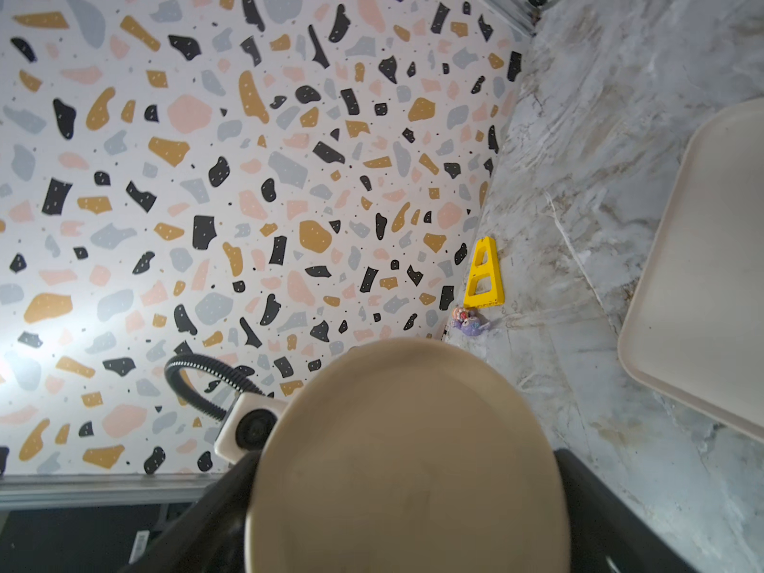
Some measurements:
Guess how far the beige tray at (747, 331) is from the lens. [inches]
10.8 inches
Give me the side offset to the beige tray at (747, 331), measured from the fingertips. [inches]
Right 11.4 inches
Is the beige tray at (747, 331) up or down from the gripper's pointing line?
Down
